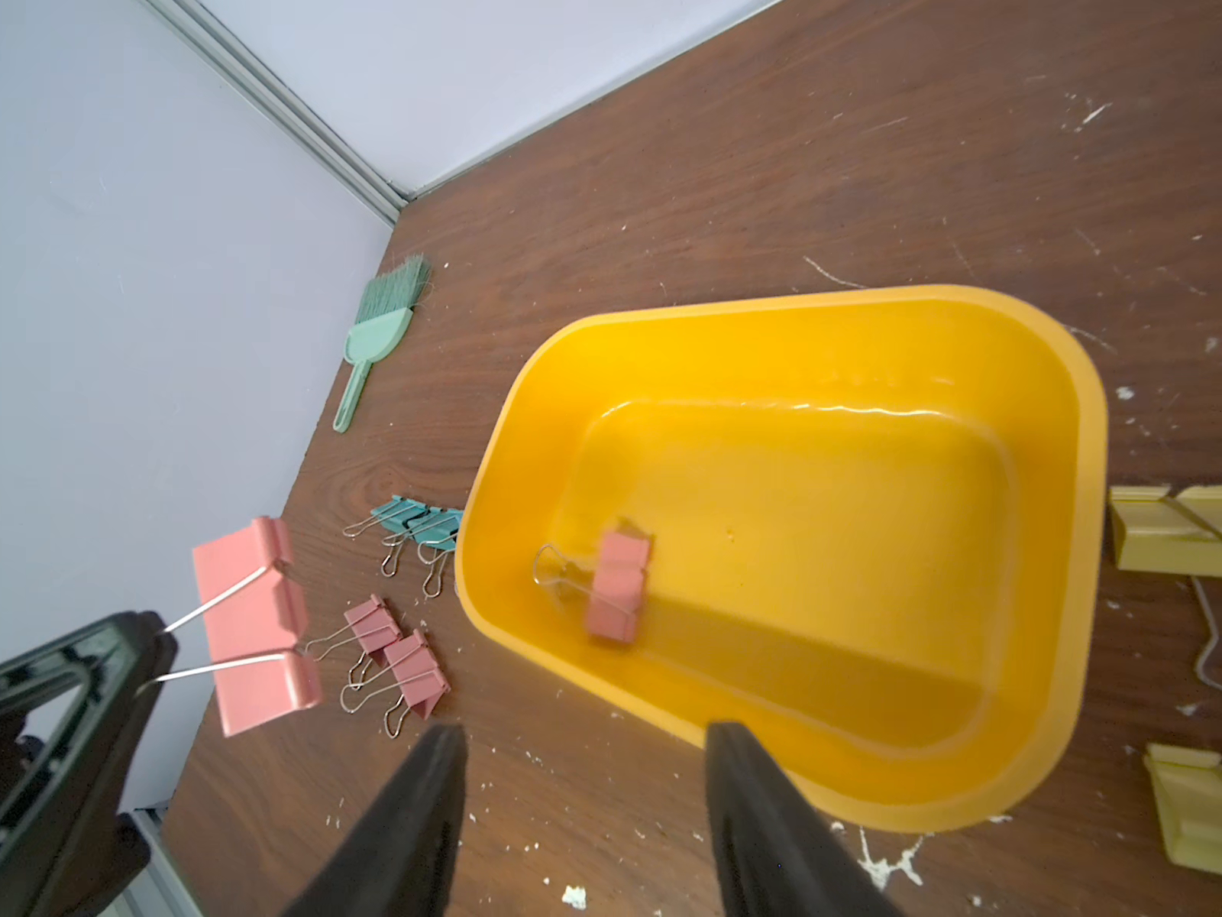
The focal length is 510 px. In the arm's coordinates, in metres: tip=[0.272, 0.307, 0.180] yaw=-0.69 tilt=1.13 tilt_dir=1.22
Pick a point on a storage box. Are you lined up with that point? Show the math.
Storage box: at (1077, 491)
Going straight down, the gripper lands at: (793, 788)
Error right in the picture ≈ 0.107 m
Error up in the picture ≈ 0.062 m
Picture right, in the arm's axes = (cos(yaw), sin(yaw)) = (cos(-0.69), sin(-0.69)) = (0.771, -0.637)
Picture up, in the arm's axes = (-sin(yaw), cos(yaw)) = (0.637, 0.771)
Move = error right * picture right + error up * picture up = 0.107 * (0.771, -0.637) + 0.062 * (0.637, 0.771) = (0.122, -0.020) m
New position = tip + move = (0.272, 0.307) + (0.122, -0.020) = (0.394, 0.287) m
Distance to move = sqrt(0.122^2 + (-0.020)^2) = 0.124 m
Lined up (within 0.02 m)? 0.124 >= 0.02, so no
